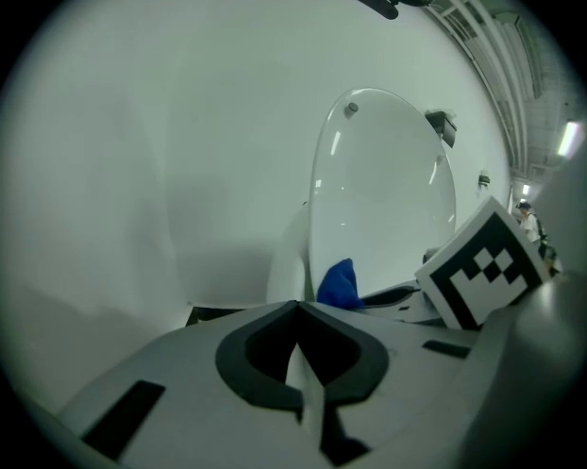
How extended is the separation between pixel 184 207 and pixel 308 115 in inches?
19.33

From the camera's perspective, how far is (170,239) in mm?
412

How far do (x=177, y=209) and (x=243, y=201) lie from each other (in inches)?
8.80

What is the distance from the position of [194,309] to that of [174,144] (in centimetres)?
64.2

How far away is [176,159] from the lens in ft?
1.104

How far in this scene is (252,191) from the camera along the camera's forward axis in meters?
0.424

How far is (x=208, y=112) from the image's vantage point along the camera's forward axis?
30.8cm

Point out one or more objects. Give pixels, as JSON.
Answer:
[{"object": "cloth", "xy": [340, 286]}]

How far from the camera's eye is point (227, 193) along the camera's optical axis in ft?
1.349

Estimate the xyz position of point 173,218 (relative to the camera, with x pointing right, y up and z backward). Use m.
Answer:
(-0.403, 0.052, -0.395)

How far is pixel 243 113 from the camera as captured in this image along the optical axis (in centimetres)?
33.4

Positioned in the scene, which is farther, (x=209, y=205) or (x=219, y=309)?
(x=219, y=309)

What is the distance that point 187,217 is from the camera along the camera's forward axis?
406mm

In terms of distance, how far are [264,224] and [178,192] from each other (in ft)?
0.987

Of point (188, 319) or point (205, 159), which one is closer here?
point (205, 159)

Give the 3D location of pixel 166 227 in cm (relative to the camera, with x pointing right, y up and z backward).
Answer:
(-42.9, 2.1, -39.0)

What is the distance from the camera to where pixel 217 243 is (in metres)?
0.458
